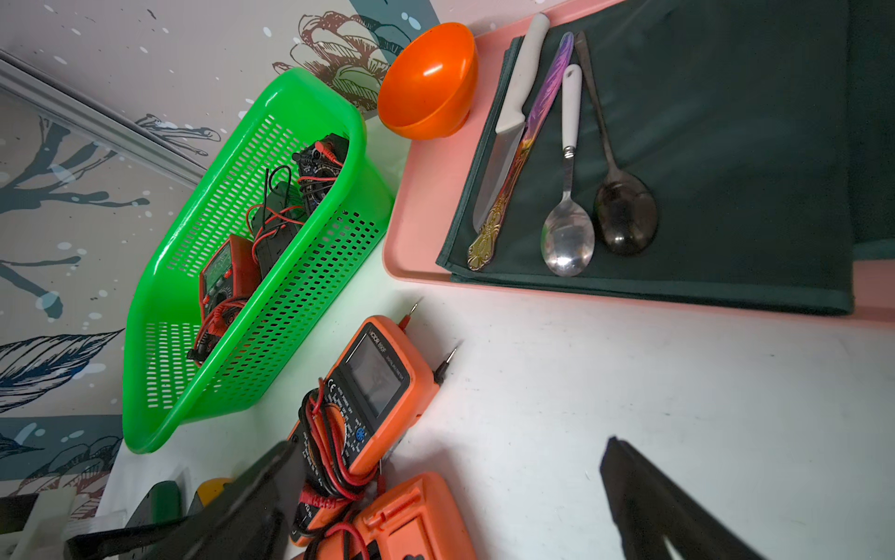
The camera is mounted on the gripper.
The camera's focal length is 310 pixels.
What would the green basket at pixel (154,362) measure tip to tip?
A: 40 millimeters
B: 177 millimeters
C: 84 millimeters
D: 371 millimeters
D
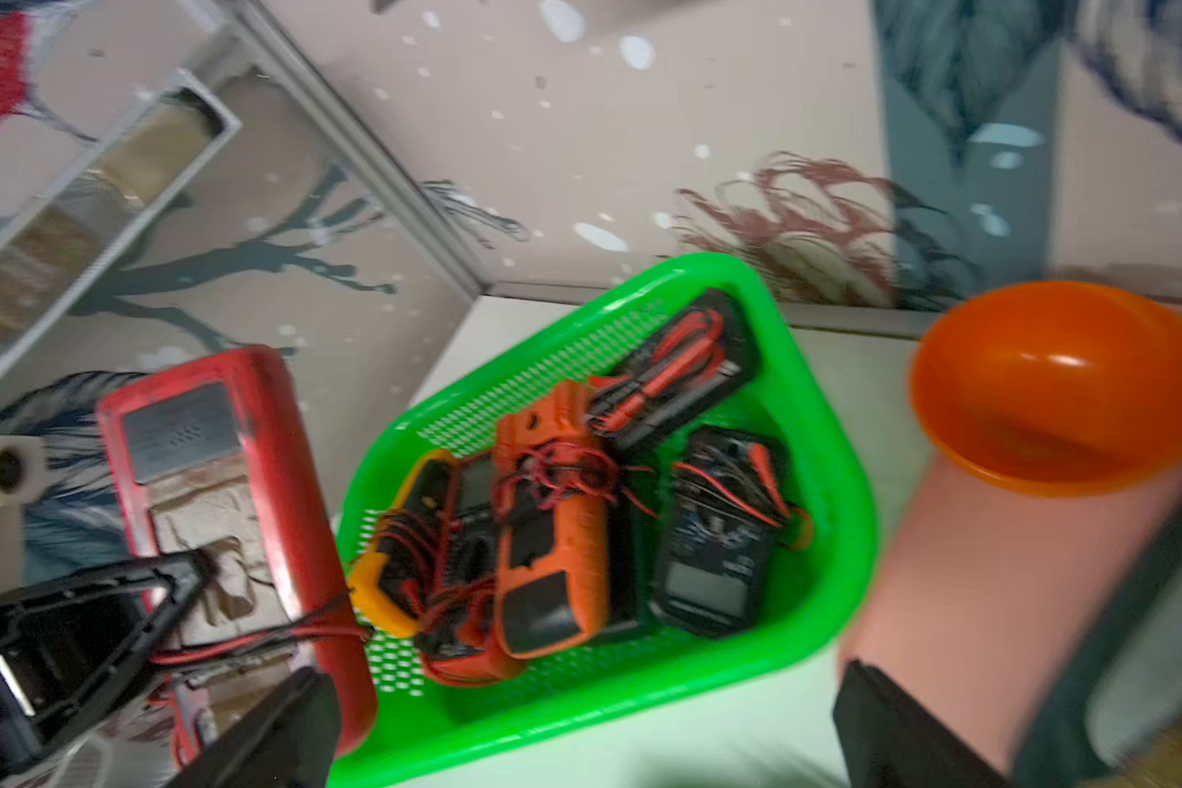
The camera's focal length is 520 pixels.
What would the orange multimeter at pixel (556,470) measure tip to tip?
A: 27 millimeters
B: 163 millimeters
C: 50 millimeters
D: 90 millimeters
B
